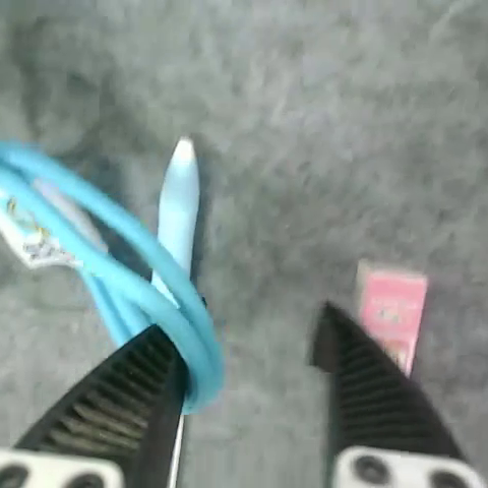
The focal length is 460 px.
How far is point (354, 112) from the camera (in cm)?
13.1
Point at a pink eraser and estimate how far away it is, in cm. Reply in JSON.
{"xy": [390, 311], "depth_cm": 13.0}
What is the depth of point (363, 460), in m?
0.074
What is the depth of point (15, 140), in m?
0.134
